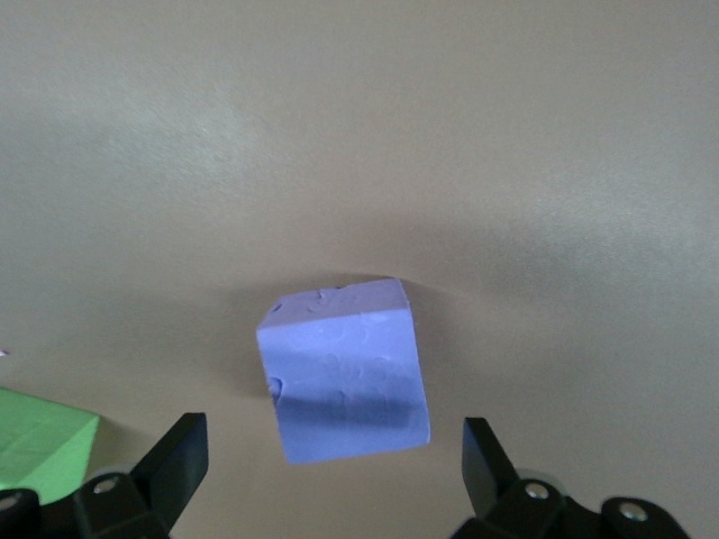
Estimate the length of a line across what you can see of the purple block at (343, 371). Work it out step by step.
Physical span ≈ 5.9 cm
Edge pixels: (268, 384), (417, 360)
Span in pixels = sqrt((417 - 268)^2 + (384 - 360)^2) = 151 px
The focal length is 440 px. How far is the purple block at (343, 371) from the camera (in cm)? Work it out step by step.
Distance from the camera = focal length * physical span / span in pixels = 440 * 5.9 / 151 = 17.2 cm
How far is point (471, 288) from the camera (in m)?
0.22
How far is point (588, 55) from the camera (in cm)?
20.4
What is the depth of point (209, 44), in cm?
20.0
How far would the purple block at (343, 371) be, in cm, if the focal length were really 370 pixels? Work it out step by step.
Distance from the camera = focal length * physical span / span in pixels = 370 * 5.9 / 151 = 14.5 cm
